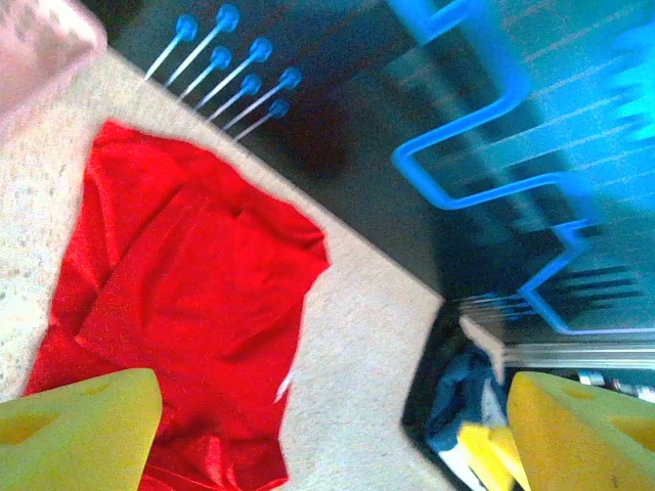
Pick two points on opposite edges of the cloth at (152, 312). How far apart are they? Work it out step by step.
Real span ≈ 23.9 cm
Endpoints: (56, 286), (294, 351)
Span in the image = sqrt((294 - 56)^2 + (351 - 286)^2) = 247 px
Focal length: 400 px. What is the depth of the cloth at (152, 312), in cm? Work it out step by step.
Distance = focal length * real span / span in the image = 400 * 23.9 / 247 = 38.7 cm
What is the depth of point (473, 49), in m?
0.318
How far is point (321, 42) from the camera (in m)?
0.337
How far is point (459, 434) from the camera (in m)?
0.339
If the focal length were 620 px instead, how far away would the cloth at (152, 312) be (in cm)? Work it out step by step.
Distance = focal length * real span / span in the image = 620 * 23.9 / 247 = 60.0 cm
